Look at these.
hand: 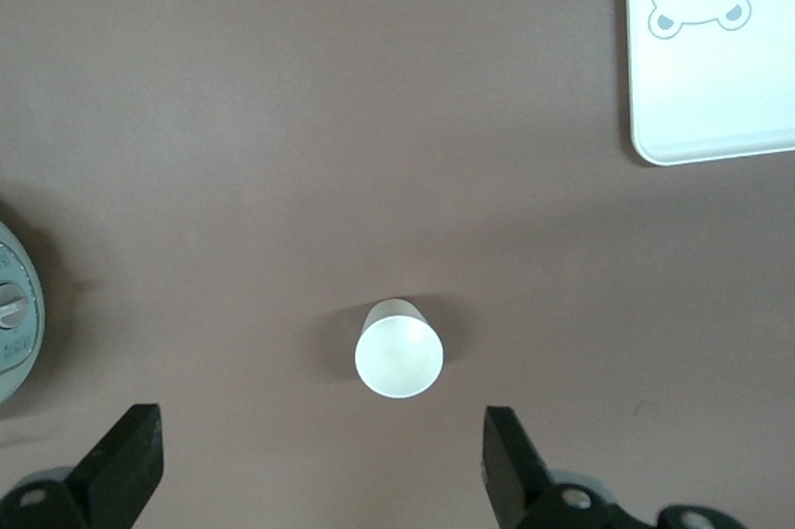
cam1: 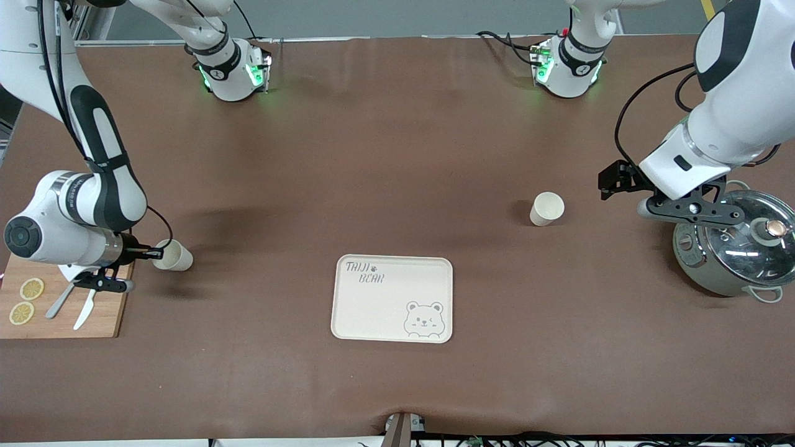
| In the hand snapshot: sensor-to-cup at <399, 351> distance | 18.5 inches |
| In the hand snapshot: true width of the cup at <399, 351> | 3.2 inches |
